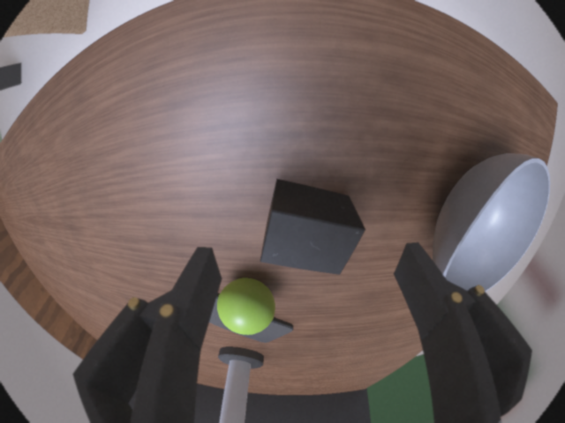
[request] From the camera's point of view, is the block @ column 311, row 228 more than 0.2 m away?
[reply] no
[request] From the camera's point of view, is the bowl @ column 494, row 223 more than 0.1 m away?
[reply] yes
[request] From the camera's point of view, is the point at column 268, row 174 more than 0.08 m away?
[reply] yes
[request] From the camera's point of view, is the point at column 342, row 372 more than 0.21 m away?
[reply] yes
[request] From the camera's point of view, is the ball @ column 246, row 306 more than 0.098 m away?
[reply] yes
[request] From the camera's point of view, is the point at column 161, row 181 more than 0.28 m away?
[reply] no
